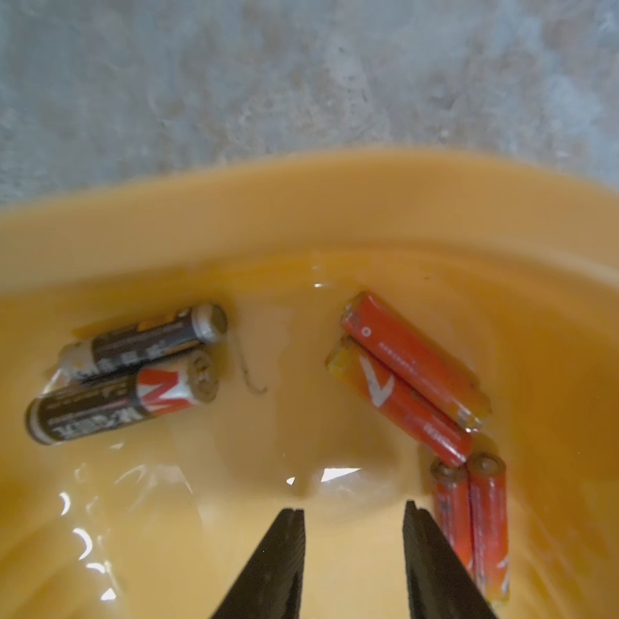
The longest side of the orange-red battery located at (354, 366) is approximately 4 cm.
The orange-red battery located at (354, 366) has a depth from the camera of 8 cm.
